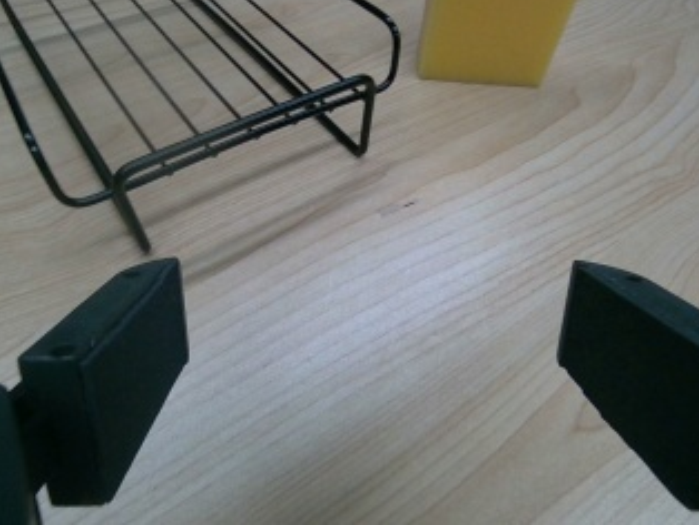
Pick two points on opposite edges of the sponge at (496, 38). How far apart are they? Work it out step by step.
Physical span ≈ 7.2 cm
Opposite edges: (419, 38), (559, 38)
Span in the image = 559 − 419 = 140 px
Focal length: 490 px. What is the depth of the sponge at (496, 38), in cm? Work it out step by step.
Depth = focal length × physical span / span in the image = 490 × 7.2 / 140 = 25.2 cm
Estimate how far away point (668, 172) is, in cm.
23.6
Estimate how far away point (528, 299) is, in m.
0.19
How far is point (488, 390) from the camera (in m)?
0.17
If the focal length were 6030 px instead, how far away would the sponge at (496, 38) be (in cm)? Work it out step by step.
Depth = focal length × physical span / span in the image = 6030 × 7.2 / 140 = 310.1 cm
